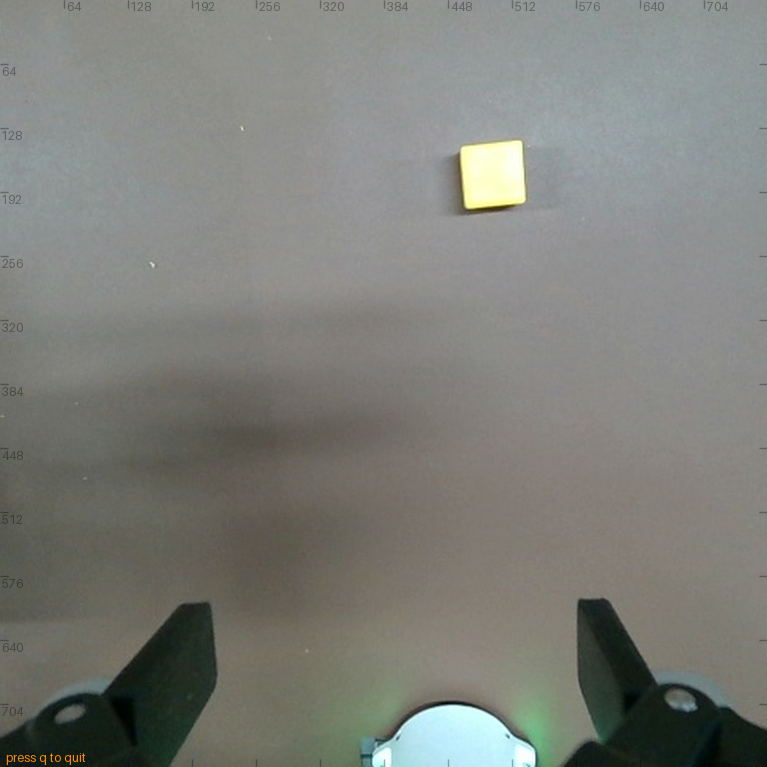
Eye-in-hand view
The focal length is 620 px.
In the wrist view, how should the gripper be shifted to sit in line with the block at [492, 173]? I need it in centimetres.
You'd go 6.1 cm to the right and 19.4 cm up.

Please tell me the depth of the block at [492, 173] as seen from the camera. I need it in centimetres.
Approximately 51.2 cm.

